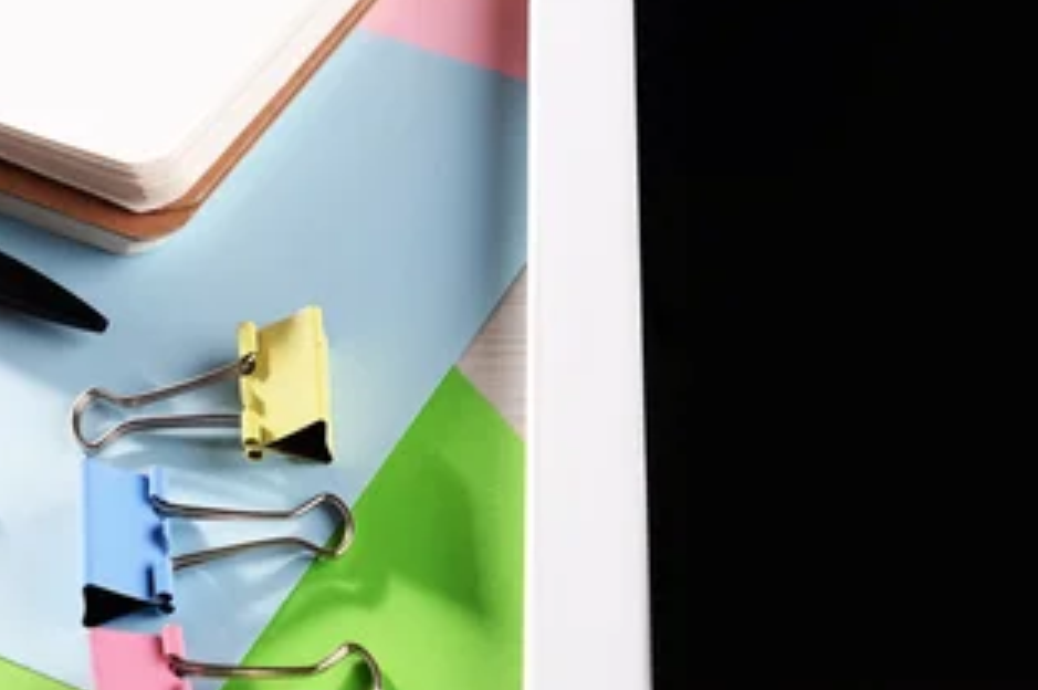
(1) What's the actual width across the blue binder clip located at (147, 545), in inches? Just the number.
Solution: 0.8
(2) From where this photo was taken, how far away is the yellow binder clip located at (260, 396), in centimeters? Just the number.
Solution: 32.6
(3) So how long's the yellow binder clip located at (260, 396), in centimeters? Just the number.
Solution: 4.0
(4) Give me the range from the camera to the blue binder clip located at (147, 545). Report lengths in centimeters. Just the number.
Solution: 31.4
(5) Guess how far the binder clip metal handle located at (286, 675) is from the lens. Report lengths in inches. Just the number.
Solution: 12.2
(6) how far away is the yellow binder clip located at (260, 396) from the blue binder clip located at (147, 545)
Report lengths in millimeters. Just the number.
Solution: 29
